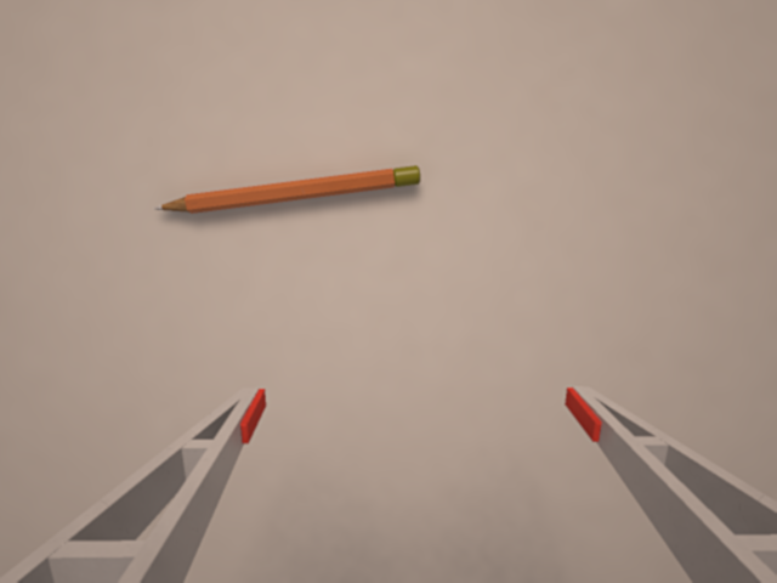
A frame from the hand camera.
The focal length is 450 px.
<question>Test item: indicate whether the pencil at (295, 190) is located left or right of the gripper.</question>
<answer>left</answer>
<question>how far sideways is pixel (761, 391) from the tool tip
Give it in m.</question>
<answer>0.208 metres to the right</answer>
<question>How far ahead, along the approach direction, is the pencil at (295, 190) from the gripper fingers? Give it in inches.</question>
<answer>3.7 inches</answer>
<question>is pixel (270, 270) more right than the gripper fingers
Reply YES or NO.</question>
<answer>NO</answer>
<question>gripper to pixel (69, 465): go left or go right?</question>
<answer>left</answer>
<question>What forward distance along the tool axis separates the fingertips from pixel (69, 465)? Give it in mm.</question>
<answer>98 millimetres</answer>
